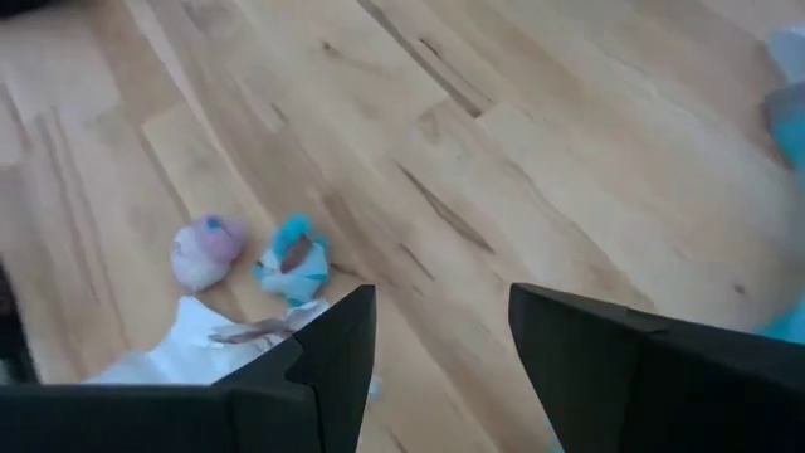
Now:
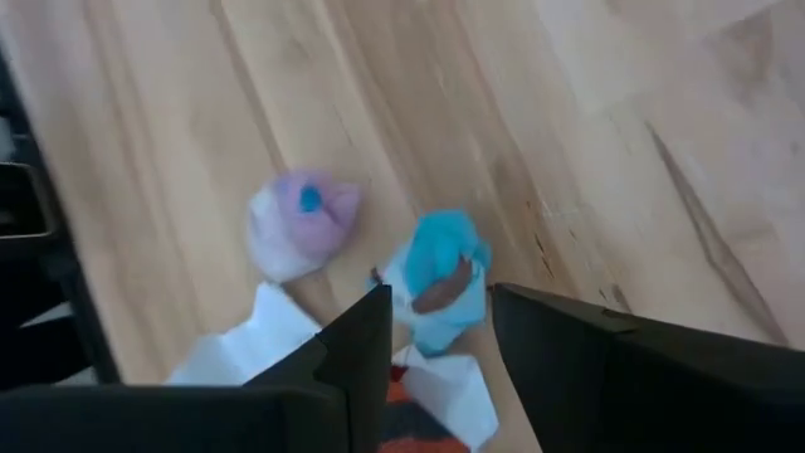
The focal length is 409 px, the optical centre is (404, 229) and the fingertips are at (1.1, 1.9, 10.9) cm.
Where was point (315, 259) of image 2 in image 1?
[219, 263]
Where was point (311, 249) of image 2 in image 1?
[217, 253]
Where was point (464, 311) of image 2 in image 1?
[313, 267]
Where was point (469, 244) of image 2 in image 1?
[307, 227]
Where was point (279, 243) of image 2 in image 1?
[196, 254]
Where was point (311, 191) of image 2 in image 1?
[213, 219]
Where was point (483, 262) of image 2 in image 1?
[322, 245]
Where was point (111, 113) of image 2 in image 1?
[65, 225]
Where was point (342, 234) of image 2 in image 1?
[236, 249]
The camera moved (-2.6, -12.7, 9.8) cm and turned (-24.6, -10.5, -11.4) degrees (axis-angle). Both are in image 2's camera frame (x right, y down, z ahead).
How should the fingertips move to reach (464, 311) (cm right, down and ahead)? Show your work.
Match in image 1: (313, 267)
Lens distortion: small
With the camera's turn undone = (313, 267) rotated by (24.6, 10.5, 11.4) degrees = (399, 75)
Parallax in y = 75 - 311 = -236 px
Pixels from centre = 75 - 229 = -154 px
Depth = (focal length * move down - pixels from centre * move ahead) / parallax = (409 * (-12.7) - (-154) * 9.8) / (-236) = (-5194.3 - (-1509.2)) / (-236) = -3685.1 / (-236) = 15.6 cm
Right of the camera = (x - centre x) * depth / focal length = (464 - 404) * 15.6 / 409 = 2.3 cm
Down from the camera = (y - centre y) * depth / focal length = (311 - 229) * 15.6 / 409 = 3.1 cm
Offset = (right, down, depth) - fingertips = (2.3, 3.1, 15.6) - (1.1, 1.9, 10.9) = (1.2, 1.2, 4.7) cm
Between the fingers? no
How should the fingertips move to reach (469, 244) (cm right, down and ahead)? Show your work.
Match in image 1: (307, 227)
Lens distortion: small
With the camera's turn undone = (307, 227) rotated by (24.6, 10.5, 11.4) degrees = (399, 29)
Parallax in y = 29 - 244 = -215 px
Pixels from centre = 29 - 229 = -200 px
Depth = (focal length * move down - pixels from centre * move ahead) / parallax = (409 * (-12.7) - (-200) * 9.8) / (-215) = (-5194.3 - (-1960)) / (-215) = -3234.3 / (-215) = 15.0 cm
Right of the camera = (x - centre x) * depth / focal length = (469 - 404) * 15.0 / 409 = 2.4 cm
Down from the camera = (y - centre y) * depth / focal length = (244 - 229) * 15.0 / 409 = 0.6 cm
Offset = (right, down, depth) - fingertips = (2.4, 0.6, 15.0) - (1.1, 1.9, 10.9) = (1.3, -1.3, 4.1) cm
Between the fingers? no
